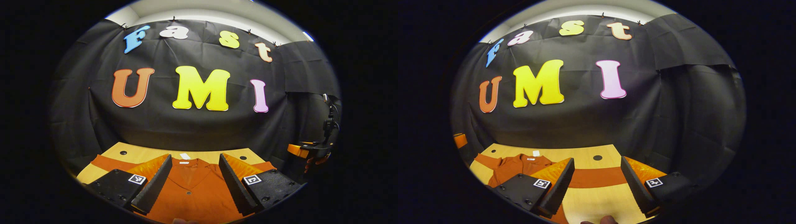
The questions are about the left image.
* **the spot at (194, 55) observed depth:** 0.552 m
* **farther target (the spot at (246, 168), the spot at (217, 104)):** the spot at (217, 104)
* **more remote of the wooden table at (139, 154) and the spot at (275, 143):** the spot at (275, 143)
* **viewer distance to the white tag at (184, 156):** 0.596 m
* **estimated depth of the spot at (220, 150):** 0.678 m
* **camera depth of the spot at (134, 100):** 0.528 m
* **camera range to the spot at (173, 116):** 0.576 m
